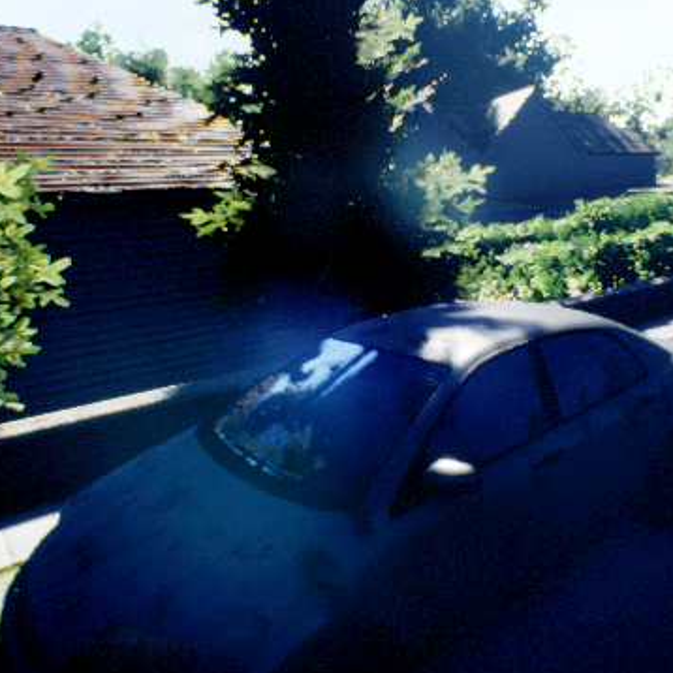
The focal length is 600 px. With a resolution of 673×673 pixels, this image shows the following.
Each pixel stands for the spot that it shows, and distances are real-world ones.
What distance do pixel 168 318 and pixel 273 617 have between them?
29.0ft

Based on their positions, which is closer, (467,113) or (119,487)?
(119,487)

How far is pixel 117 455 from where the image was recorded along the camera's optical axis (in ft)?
21.7

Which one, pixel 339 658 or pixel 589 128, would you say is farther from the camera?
pixel 589 128

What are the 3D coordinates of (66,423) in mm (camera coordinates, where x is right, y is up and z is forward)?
(-2638, -813, 6287)

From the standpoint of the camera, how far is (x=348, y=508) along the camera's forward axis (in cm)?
283

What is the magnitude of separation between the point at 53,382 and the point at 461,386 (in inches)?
333

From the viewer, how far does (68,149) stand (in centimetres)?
1044

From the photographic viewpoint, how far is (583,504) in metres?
3.64

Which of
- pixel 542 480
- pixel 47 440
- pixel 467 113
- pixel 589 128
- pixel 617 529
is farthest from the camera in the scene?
pixel 589 128

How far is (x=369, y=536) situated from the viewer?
9.07ft

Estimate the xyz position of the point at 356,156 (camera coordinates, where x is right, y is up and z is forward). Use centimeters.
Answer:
(32, 282, 909)

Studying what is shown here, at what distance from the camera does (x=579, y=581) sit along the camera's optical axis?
390 cm

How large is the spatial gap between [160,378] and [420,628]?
340 inches

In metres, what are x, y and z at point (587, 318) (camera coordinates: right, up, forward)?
(1.73, 0.14, 4.05)

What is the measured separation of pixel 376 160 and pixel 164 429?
15.8 ft

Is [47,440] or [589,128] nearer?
[47,440]

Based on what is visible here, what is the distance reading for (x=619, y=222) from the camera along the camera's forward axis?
21860mm

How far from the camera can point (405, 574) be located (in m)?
2.83

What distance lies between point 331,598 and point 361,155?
24.8 ft

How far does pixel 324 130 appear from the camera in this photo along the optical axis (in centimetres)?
829

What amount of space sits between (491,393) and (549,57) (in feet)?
197

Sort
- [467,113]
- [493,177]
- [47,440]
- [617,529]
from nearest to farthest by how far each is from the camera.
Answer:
[617,529]
[47,440]
[493,177]
[467,113]
